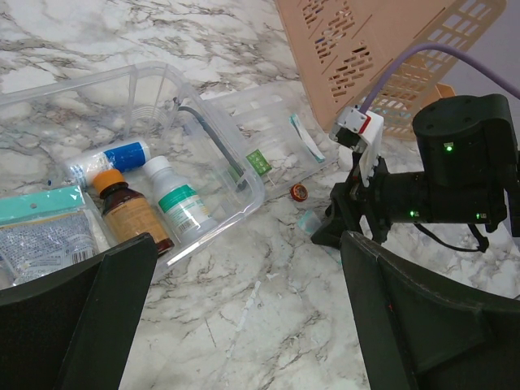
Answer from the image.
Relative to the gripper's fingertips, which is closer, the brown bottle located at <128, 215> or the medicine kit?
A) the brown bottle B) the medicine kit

A

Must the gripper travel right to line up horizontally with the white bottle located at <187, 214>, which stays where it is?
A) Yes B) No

B

